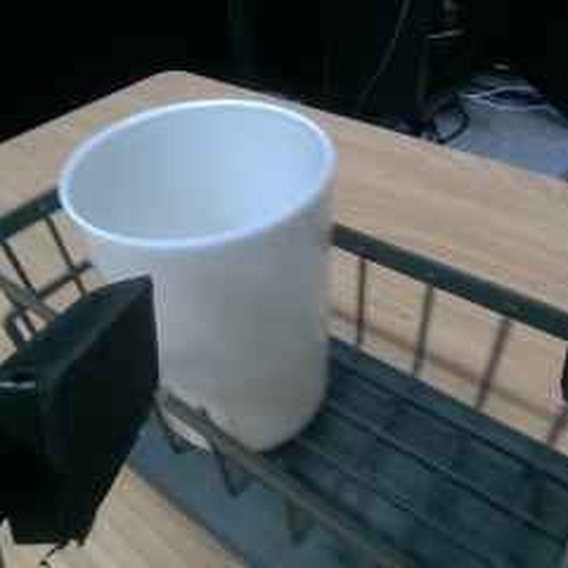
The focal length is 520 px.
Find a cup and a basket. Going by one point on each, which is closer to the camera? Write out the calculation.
Cup: pixel (216, 294), depth ~ 12.6 cm
Basket: pixel (424, 450), depth ~ 19.5 cm
Compare the depths: 12.6 < 19.5
Answer: cup
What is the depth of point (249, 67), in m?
1.43
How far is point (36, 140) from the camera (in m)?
0.47
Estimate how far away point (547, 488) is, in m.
0.18
